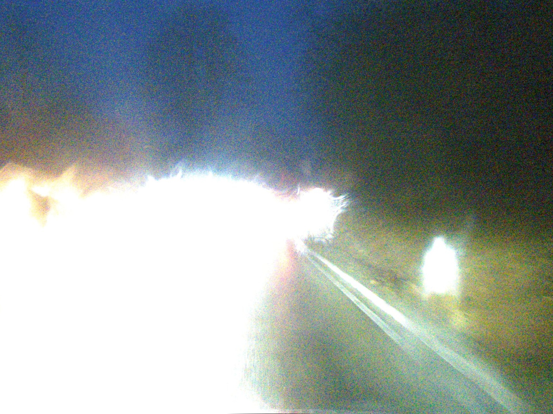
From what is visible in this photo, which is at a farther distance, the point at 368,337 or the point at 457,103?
the point at 457,103

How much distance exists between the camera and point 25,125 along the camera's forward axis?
37.1m

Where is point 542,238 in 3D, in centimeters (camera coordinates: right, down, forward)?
(473, 53, 998)

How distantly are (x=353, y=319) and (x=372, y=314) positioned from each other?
64 cm

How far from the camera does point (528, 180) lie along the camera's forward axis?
13462mm

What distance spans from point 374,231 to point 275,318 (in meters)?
13.4

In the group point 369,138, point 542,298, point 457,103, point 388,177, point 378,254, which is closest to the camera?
point 542,298

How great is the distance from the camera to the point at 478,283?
9238 millimetres

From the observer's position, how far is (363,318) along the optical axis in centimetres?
821

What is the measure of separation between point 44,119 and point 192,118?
3412cm

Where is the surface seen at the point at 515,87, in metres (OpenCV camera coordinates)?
(6.40, -3.05, 14.98)

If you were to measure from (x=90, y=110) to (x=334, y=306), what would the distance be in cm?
3113

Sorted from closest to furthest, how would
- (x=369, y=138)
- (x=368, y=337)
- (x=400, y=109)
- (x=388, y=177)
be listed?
(x=368, y=337)
(x=400, y=109)
(x=388, y=177)
(x=369, y=138)

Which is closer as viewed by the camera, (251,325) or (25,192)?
(251,325)

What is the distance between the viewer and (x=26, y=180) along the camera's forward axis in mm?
37019

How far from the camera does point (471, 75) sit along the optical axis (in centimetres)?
1553

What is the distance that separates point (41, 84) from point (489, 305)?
112ft

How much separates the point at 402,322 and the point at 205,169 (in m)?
63.0

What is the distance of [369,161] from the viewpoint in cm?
3294

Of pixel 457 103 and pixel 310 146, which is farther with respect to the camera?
pixel 310 146

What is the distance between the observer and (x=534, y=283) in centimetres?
823

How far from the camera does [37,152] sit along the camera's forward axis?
35360 millimetres

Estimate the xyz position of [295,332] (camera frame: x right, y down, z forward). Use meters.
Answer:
(0.24, 1.52, 7.09)
